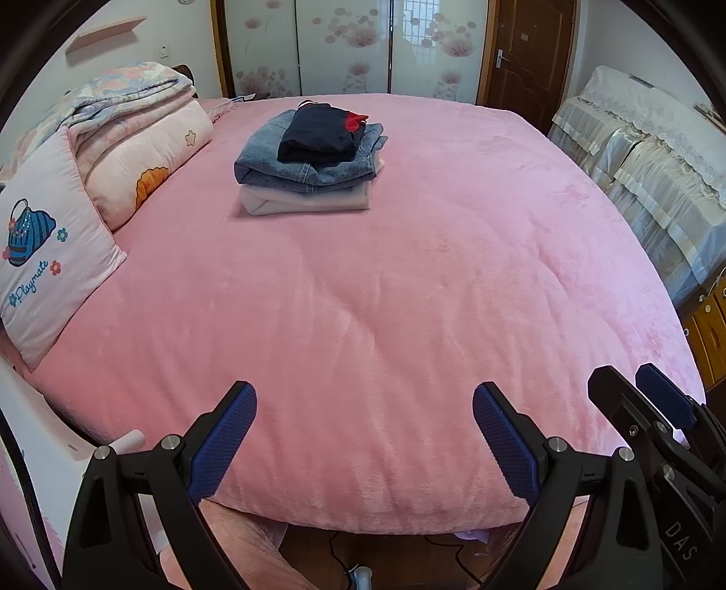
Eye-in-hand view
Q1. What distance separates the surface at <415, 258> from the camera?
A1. 42.3 centimeters

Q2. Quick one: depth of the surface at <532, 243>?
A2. 46.0 centimeters

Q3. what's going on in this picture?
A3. a black gripper with blue pads is held over a bed with a pink cover, which has a small stack of folded clothes on it and pillows and bedding along the left side.

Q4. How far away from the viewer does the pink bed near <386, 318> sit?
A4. 35.8 centimeters

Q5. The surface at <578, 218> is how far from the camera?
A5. 51.7 centimeters

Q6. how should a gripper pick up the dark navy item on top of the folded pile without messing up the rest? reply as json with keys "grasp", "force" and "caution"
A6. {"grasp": "pinch the dark item from above, catching only its own fabric", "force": "gentle but firm enough that the cloth doesn't slip", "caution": "lift straight up slowly so the denim underneath isn't dragged along"}

